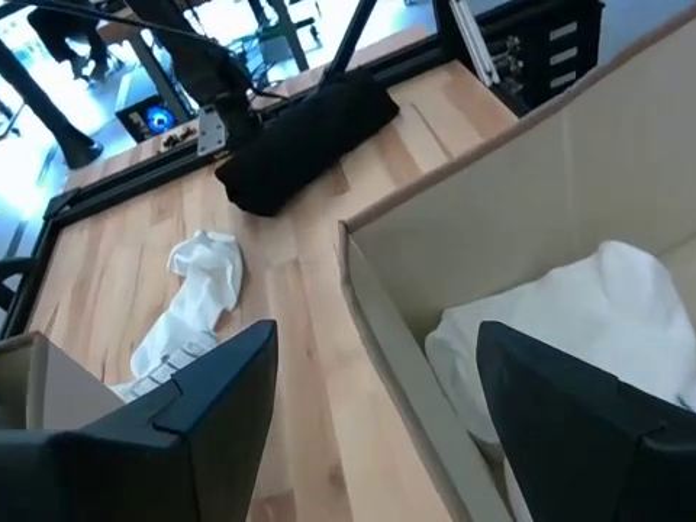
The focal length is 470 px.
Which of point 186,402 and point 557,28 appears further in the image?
point 557,28

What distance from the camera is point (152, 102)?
208.1 centimetres

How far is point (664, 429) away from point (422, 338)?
27.5 centimetres

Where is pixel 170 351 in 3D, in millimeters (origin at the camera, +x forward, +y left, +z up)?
(496, 190, -97)

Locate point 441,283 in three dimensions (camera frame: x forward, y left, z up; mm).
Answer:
(306, -60, -15)

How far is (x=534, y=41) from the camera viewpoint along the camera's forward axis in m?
0.74

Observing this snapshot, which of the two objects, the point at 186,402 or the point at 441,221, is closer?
the point at 186,402

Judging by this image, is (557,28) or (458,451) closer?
(458,451)

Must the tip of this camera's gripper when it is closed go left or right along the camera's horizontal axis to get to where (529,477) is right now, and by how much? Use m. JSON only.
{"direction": "right", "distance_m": 0.025}

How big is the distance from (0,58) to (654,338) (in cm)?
337.7

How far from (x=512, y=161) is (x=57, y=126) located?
3.38 m

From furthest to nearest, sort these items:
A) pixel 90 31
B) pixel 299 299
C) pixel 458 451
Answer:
pixel 90 31 → pixel 299 299 → pixel 458 451

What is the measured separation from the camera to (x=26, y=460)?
3.4 centimetres

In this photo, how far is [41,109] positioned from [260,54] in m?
1.43

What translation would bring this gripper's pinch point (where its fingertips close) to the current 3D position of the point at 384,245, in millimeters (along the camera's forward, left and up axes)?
(159, -13, 29)

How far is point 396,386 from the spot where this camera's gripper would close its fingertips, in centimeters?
8.3

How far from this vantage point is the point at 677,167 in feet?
1.03

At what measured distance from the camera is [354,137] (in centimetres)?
65.2

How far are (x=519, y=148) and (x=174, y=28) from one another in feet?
1.74

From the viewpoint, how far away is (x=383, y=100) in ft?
2.18

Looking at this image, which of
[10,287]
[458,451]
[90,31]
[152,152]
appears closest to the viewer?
[458,451]

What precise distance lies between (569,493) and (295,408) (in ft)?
1.21

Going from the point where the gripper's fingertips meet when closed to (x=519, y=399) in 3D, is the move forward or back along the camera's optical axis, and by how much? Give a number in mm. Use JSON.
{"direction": "back", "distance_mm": 23}

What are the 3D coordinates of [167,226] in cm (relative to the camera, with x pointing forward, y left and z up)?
(68.2, 26.5, 5.0)

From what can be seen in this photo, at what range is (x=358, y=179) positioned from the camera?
0.61 metres

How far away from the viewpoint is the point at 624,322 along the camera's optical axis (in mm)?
279

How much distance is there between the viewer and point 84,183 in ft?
2.83
